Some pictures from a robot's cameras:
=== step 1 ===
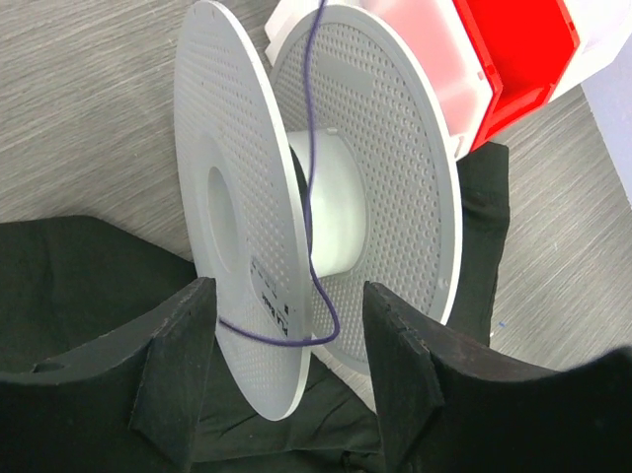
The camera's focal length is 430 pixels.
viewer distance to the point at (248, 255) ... 0.175 metres
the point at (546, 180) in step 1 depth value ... 0.472 metres
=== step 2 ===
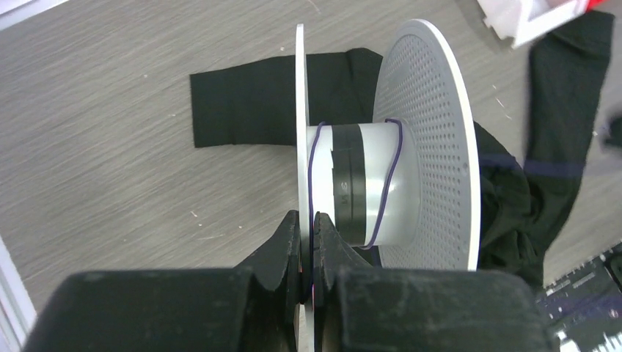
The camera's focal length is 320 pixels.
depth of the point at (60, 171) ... 0.440 metres
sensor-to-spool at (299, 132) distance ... 0.121 metres
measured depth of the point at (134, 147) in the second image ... 0.448 metres
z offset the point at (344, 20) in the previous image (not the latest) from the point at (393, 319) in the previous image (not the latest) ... 0.085 metres
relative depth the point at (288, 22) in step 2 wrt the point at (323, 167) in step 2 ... 0.298 metres
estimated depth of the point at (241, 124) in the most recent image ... 0.450 metres
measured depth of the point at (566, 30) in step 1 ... 0.381 metres
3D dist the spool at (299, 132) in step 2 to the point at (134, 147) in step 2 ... 0.411 metres
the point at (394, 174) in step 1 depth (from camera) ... 0.184 metres
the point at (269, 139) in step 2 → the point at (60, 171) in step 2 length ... 0.297 metres
